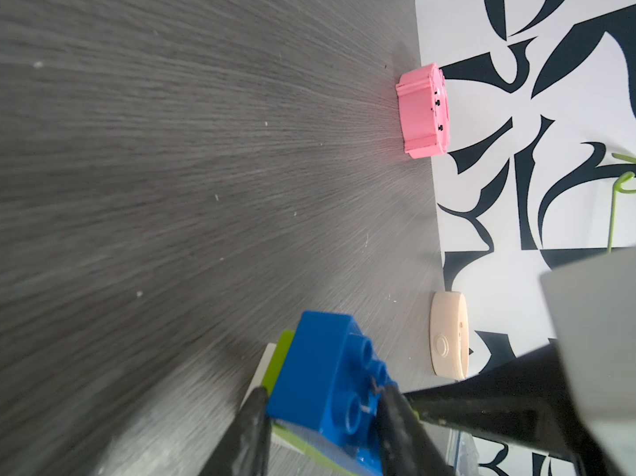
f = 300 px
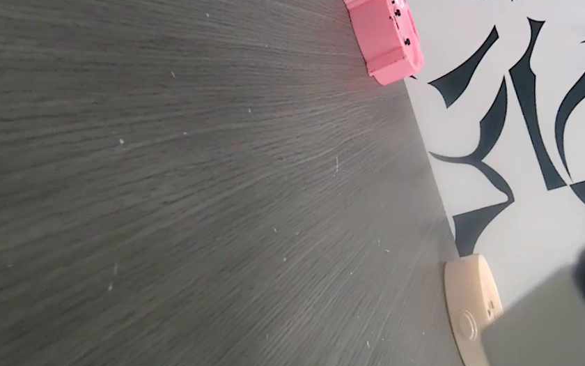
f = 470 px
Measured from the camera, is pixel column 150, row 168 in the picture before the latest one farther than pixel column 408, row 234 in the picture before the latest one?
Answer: No.
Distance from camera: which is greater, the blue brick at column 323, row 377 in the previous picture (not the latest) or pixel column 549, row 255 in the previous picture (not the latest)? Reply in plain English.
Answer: Pixel column 549, row 255 in the previous picture (not the latest), I'd say.
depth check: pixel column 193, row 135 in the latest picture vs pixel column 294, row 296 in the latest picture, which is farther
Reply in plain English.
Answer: I'd go with pixel column 294, row 296 in the latest picture.
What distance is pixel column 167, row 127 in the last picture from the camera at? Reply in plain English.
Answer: Estimated at 17.8 centimeters.
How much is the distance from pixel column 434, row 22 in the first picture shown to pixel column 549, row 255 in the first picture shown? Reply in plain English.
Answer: Somewhere around 44.0 centimeters.
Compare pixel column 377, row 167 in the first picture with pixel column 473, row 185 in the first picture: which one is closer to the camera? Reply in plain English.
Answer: Pixel column 377, row 167 in the first picture is nearer.
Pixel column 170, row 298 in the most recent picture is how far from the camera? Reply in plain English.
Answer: I'd say 15.6 centimeters.
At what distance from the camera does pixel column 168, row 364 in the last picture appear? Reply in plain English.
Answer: 14.8 centimeters or so.
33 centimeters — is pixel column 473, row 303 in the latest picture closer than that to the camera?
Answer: No.
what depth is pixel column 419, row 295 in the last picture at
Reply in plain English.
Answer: Around 41.2 centimeters.
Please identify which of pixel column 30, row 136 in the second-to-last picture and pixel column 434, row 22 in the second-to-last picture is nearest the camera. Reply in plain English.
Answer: pixel column 30, row 136 in the second-to-last picture
